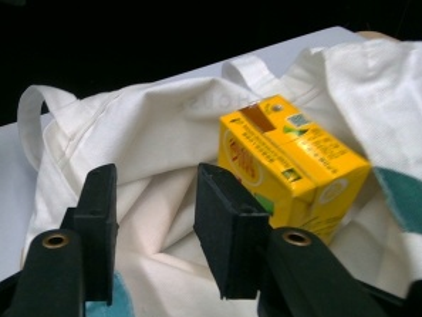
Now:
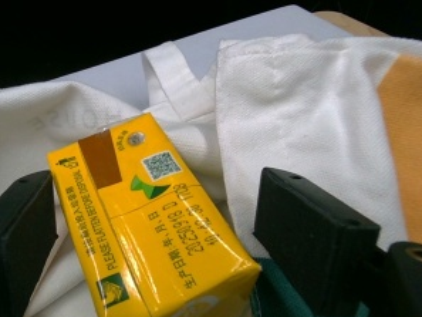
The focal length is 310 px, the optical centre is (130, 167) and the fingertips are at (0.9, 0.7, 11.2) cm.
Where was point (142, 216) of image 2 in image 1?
[297, 144]
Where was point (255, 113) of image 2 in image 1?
[355, 86]
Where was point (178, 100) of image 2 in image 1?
[267, 92]
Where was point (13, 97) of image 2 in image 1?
[177, 86]
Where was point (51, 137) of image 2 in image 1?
[186, 117]
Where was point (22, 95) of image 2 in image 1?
[182, 85]
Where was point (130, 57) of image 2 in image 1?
[209, 67]
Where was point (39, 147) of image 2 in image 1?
[176, 124]
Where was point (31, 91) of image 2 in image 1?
[188, 82]
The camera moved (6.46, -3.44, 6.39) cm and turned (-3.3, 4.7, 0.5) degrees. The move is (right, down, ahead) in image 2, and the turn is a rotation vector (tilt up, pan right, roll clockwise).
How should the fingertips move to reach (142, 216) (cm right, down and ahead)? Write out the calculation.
In image 1: (297, 144)
Lens distortion: small
With the camera's turn undone = (297, 144) rotated by (3.3, -4.7, -0.5) degrees = (266, 126)
Shift in x = 266 − 142 = 124 px
Pixels from centre = 266 − 130 = 136 px
Depth = (focal length × move right − pixels from centre × move ahead) ÷ shift = (310 × 6.46 − 136 × 6.39) ÷ 124 = (2002.6 − 869.04) ÷ 124 = 1133.56 ÷ 124 = 9.1 cm
Right of the camera = (x − centre x) × depth ÷ focal length = (142 − 130) × 9.1 ÷ 310 = 0.4 cm
Down from the camera = (y − centre y) × depth ÷ focal length = (216 − 167) × 9.1 ÷ 310 = 1.4 cm
From the fingertips = (right, down, depth) − fingertips = (0.4, 1.4, 9.1) − (0.9, 0.7, 11.2) = (-0.5, 0.7, -2.1) cm
Would the fingertips close on that exact spot? yes
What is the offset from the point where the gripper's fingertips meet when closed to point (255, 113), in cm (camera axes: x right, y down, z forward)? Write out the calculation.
In image 1: (355, 86)
Lens distortion: small
With the camera's turn undone = (355, 86) rotated by (3.3, -4.7, -0.5) degrees = (321, 70)
Shift in x = 321 − 255 = 66 px
Pixels from centre = 321 − 130 = 191 px
Depth = (focal length × move right − pixels from centre × move ahead) ÷ shift = (310 × 6.46 − 191 × 6.39) ÷ 66 = (2002.6 − 1220.49) ÷ 66 = 782.11 ÷ 66 = 11.9 cm
Right of the camera = (x − centre x) × depth ÷ focal length = (255 − 130) × 11.9 ÷ 310 = 4.8 cm
Down from the camera = (y − centre y) × depth ÷ focal length = (113 − 167) × 11.9 ÷ 310 = -2.1 cm
From the fingertips = (right, down, depth) − fingertips = (4.8, -2.1, 11.9) − (0.9, 0.7, 11.2) = (3.9, -2.8, 0.7) cm
Would the fingertips close on that exact spot? no
